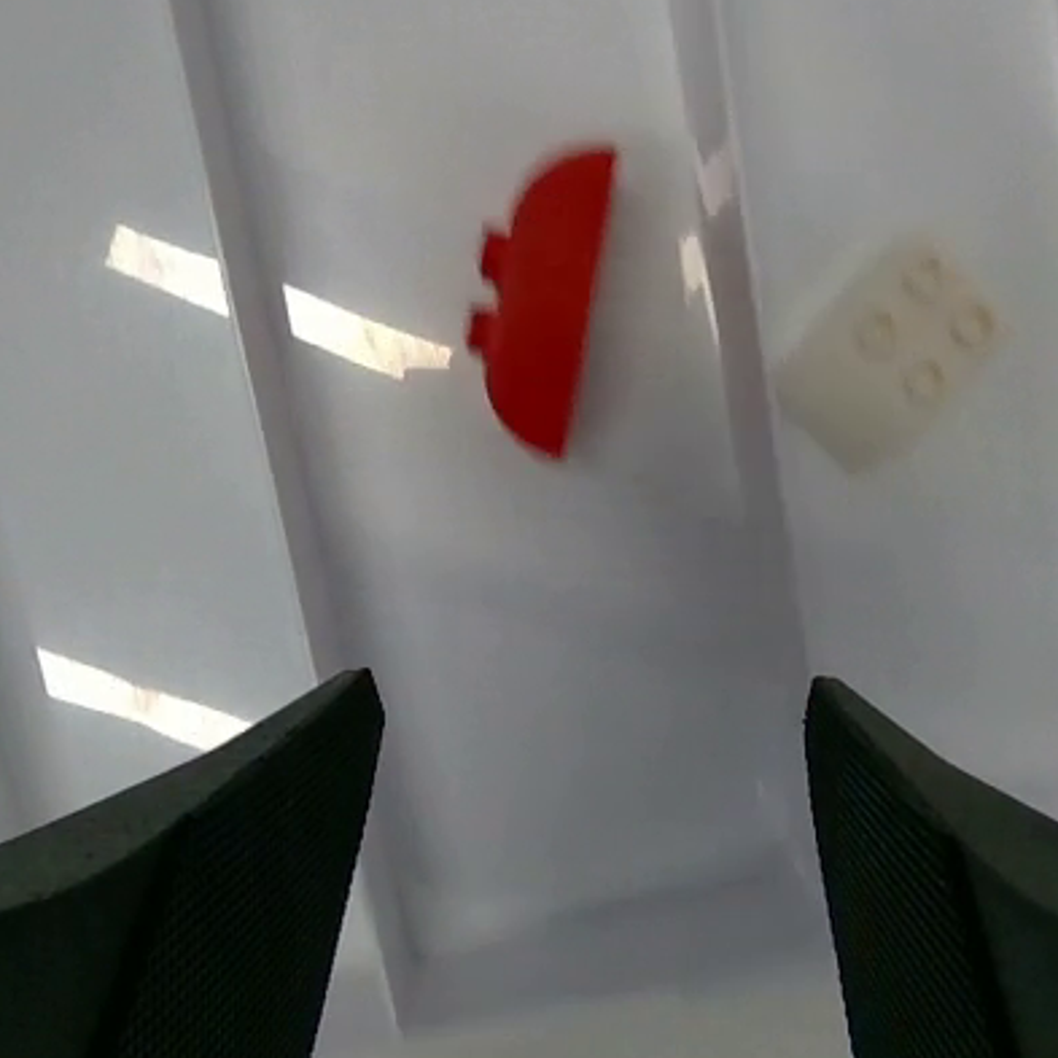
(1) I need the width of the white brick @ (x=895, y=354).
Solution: My estimate is 53 millimetres.
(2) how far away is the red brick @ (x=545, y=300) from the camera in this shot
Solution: It's 211 millimetres away.
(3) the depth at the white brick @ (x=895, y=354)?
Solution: It's 251 millimetres away.
